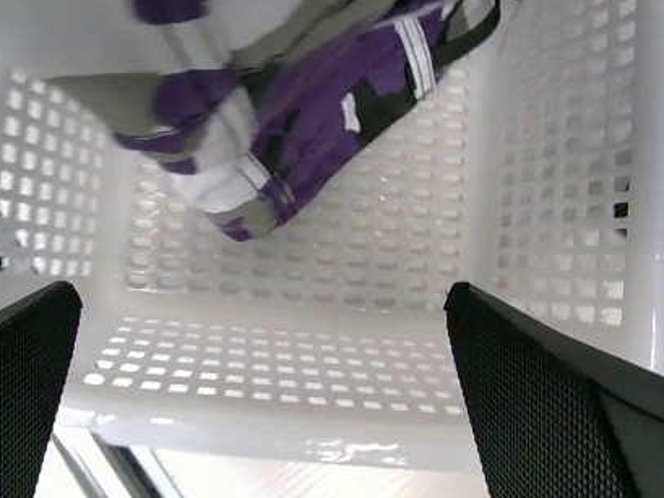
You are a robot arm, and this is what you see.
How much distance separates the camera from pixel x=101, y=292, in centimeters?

Close to 30.1 centimeters.

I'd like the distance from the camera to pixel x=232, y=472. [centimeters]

I'd estimate 31.9 centimeters.

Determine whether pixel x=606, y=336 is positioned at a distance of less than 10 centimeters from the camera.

No.

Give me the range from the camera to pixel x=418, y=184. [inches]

That's 13.1 inches.

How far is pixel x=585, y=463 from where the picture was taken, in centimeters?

Roughly 9.2 centimeters from the viewpoint.

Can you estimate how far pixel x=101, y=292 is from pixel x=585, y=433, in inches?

Roughly 10.1 inches.

